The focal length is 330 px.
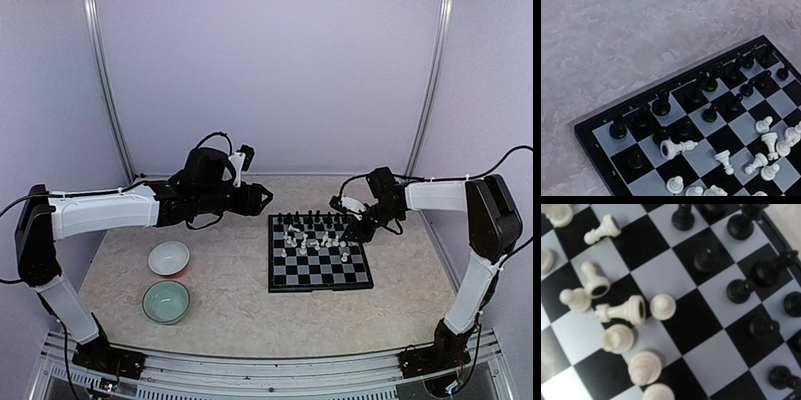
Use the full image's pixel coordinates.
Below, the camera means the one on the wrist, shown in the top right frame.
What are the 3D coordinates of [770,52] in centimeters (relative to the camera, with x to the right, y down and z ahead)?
(12.8, -5.7, 40.8)

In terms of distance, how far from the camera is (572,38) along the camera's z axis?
1.295ft

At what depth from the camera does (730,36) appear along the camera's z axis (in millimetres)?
446

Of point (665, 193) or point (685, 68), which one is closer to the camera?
point (665, 193)

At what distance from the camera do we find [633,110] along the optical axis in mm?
340

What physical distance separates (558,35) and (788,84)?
298 millimetres

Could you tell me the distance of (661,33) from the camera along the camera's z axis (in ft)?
1.395

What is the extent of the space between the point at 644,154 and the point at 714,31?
21.2 centimetres

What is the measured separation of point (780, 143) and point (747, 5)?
0.247 meters

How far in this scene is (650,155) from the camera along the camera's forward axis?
1.048 ft

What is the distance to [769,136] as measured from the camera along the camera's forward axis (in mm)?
338

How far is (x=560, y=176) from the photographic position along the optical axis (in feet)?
1.007

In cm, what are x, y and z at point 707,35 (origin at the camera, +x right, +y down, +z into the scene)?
(4.9, -8.4, 44.0)

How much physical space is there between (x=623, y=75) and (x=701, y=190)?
0.166 m

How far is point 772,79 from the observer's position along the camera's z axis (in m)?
0.400

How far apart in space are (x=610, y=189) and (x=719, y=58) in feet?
0.676

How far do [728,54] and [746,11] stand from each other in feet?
0.376

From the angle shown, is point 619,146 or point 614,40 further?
point 614,40

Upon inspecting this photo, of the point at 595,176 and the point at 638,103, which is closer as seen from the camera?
the point at 595,176

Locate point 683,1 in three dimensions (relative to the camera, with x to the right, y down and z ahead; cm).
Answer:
(1.8, -14.1, 46.7)

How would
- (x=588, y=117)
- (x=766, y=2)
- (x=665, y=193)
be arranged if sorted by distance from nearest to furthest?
(x=665, y=193), (x=588, y=117), (x=766, y=2)

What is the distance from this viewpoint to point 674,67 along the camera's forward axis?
1.315 feet

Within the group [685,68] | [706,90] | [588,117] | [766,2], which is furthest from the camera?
[766,2]
